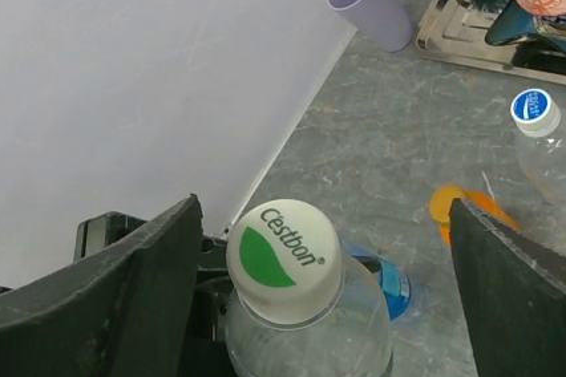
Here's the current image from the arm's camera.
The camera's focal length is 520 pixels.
Which side of the gripper, from the camera's view, would a correct description put the white-and-blue cap at (537, 116) on, right or left?
Answer:
Right.
Would rotating the camera to the left push the white-and-blue cap at (537, 116) further from the centre of view?
Answer:
Yes.
Advising a photographer using on-camera flash on two matching objects: which risks being underexposed, the white-and-blue cap at (537, 116) or the white-and-green cap at (283, 252)?
Answer:
The white-and-blue cap.
A time-of-flight sensor at the camera times light round trips. Which gives the shorter round trip: the white-and-blue cap at (537, 116) or the white-and-green cap at (283, 252)?
Answer:
The white-and-green cap.
Sliding a ruler held flat across the picture from its top edge downward, which of the white-and-blue cap at (537, 116) or the white-and-green cap at (283, 252) does the ruler reach first?
Answer:
The white-and-blue cap.
